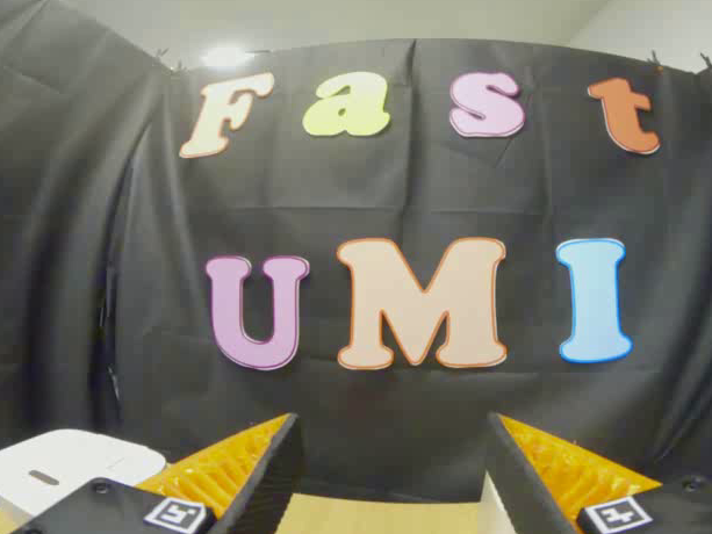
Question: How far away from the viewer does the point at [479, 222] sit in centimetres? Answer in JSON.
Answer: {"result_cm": 75.4}

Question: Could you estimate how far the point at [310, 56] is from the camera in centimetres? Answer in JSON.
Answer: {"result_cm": 96.8}

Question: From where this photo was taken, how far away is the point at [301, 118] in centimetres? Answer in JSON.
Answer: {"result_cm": 89.5}

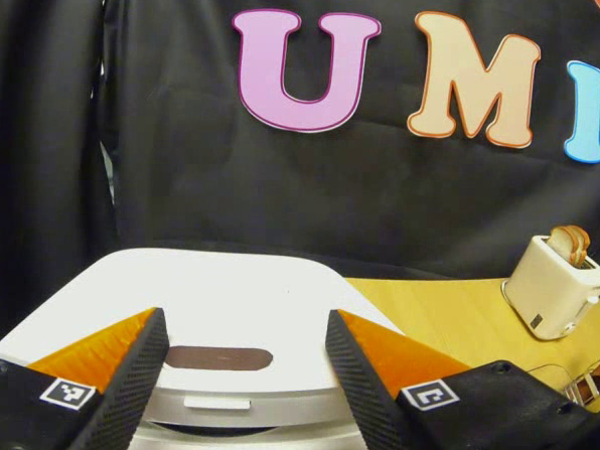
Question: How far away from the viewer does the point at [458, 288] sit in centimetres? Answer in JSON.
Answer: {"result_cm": 59.0}

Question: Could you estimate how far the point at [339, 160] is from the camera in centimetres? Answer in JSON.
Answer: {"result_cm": 61.3}

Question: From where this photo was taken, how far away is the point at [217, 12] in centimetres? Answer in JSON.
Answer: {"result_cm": 50.6}

